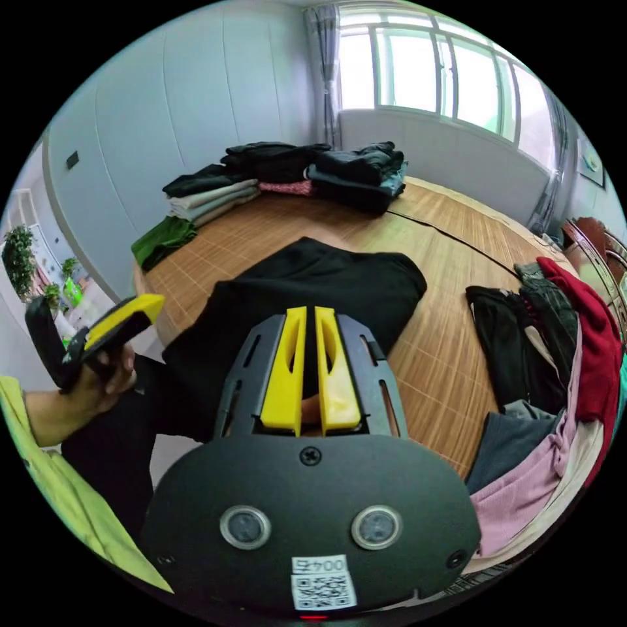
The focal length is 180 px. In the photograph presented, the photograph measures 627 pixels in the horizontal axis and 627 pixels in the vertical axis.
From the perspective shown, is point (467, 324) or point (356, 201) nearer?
point (467, 324)

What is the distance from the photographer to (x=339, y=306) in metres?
0.278

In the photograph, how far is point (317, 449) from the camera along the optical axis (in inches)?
1.81

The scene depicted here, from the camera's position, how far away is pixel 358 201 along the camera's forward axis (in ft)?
2.041

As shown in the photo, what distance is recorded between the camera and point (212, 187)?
2.090ft

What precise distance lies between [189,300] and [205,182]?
0.626m

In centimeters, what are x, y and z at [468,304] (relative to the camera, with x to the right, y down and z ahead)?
(37.7, -3.2, 35.1)

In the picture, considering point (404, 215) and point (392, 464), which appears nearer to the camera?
point (392, 464)

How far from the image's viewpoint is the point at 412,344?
0.306 metres

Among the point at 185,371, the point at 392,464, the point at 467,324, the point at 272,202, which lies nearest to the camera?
the point at 392,464

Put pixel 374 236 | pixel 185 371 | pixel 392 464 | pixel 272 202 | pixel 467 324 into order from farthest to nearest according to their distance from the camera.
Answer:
pixel 272 202, pixel 374 236, pixel 467 324, pixel 185 371, pixel 392 464

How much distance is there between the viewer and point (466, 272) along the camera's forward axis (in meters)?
0.418

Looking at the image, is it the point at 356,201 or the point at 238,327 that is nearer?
the point at 238,327

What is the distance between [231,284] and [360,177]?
0.594m

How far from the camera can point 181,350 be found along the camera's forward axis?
0.834 ft

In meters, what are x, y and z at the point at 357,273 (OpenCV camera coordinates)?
(0.081, -0.081, 0.332)

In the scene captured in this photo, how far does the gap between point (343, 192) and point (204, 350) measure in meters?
0.730

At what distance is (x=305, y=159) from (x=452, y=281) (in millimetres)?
742

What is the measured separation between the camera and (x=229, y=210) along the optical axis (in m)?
0.766

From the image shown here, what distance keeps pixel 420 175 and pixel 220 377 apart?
8.410 ft

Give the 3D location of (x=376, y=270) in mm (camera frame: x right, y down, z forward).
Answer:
(119, -90, 332)

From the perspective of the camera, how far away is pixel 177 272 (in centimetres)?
48.2

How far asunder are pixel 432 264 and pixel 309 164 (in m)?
0.647
